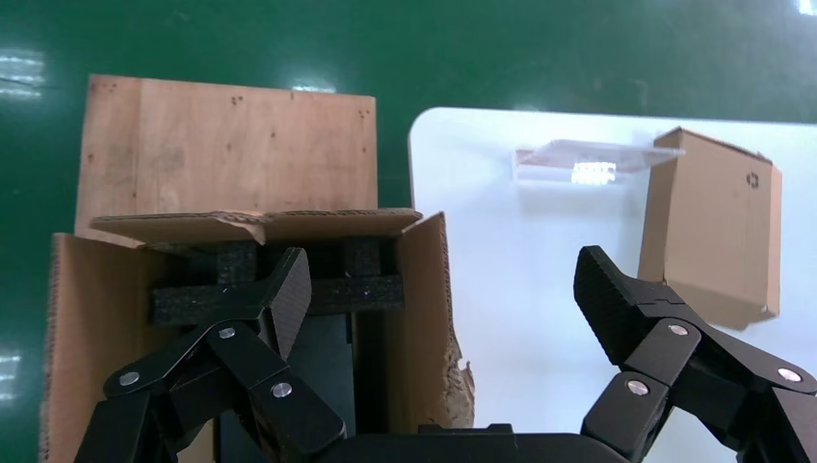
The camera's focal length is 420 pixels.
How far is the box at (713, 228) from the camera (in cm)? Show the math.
Actual size ~ 19.8 cm
Opposite edges: (644, 220), (779, 237)
Apparent size = sqrt((779 - 644)**2 + (237 - 220)**2) = 136 px
Distance = focal length * actual size / apparent size = 420 * 19.8 / 136 = 61.1 cm
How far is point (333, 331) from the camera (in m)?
0.53
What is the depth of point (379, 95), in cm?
59.7
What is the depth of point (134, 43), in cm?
53.3
